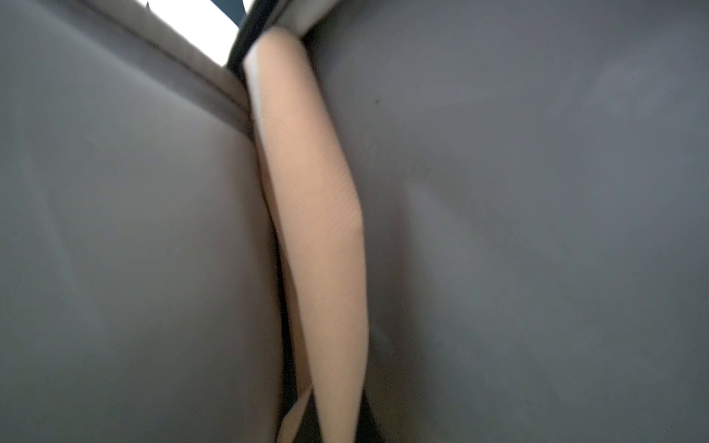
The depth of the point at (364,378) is 7.4cm.
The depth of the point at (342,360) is 7.3cm.
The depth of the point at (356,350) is 7.5cm.
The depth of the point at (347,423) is 6.5cm.
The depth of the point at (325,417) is 6.3cm.
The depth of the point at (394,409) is 8.3cm.
